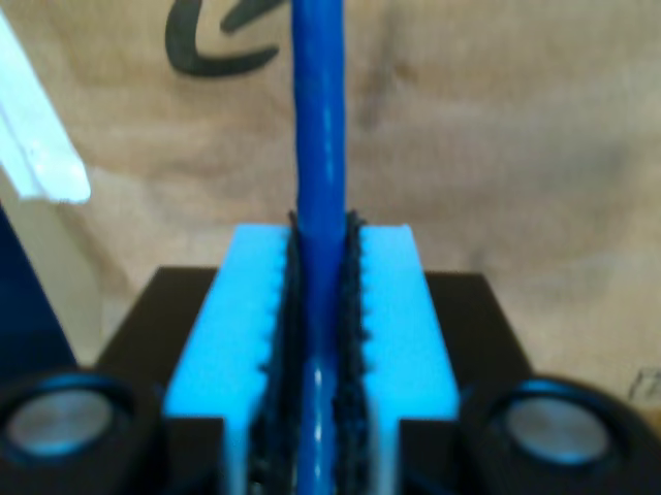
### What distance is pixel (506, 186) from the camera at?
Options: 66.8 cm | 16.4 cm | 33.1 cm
33.1 cm

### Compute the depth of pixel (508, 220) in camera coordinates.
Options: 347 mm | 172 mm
347 mm

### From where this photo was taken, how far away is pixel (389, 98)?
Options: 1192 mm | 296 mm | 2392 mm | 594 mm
296 mm

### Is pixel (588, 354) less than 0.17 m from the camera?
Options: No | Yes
No

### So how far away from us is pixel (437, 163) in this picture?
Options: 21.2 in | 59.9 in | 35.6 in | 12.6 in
12.6 in

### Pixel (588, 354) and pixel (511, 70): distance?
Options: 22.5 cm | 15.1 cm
22.5 cm

